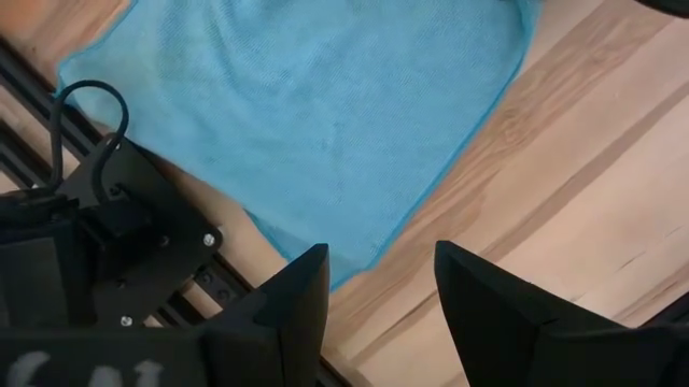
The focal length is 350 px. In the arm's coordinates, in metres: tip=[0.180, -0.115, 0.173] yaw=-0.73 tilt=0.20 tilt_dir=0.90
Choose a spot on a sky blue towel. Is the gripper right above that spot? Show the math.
Sky blue towel: pixel (314, 102)
Going straight down, the gripper lands at: (363, 188)
Offset right in the image ≈ -0.039 m
Offset up in the image ≈ 0.070 m
Image right, in the arm's axes = (cos(yaw), sin(yaw)) = (cos(-0.73), sin(-0.73)) = (0.745, -0.667)
Image up, in the arm's axes = (-sin(yaw), cos(yaw)) = (0.667, 0.745)
Move = offset right × image right + offset up × image up = -0.039 × (0.745, -0.667) + 0.070 × (0.667, 0.745) = (0.018, 0.078) m
Target = tip + move = (0.180, -0.115) + (0.018, 0.078) = (0.198, -0.037) m
Distance to move = √(0.018² + 0.078²) = 0.080 m
Lined up (within 0.02 m)? 0.080 ≥ 0.02, so no
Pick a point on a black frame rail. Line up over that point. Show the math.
Black frame rail: pixel (25, 167)
Going straight down, the gripper lands at: (363, 188)
Offset right in the image ≈ -0.284 m
Offset up in the image ≈ 0.020 m
Image right, in the arm's axes = (cos(yaw), sin(yaw)) = (cos(-0.73), sin(-0.73)) = (0.745, -0.667)
Image up, in the arm's axes = (-sin(yaw), cos(yaw)) = (0.667, 0.745)
Move = offset right × image right + offset up × image up = -0.284 × (0.745, -0.667) + 0.020 × (0.667, 0.745) = (-0.198, 0.204) m
Target = tip + move = (0.180, -0.115) + (-0.198, 0.204) = (-0.018, 0.089) m
Distance to move = √((-0.198)² + 0.204²) = 0.284 m
Lined up to begin with (within 0.02 m)? 0.284 ≥ 0.02, so no
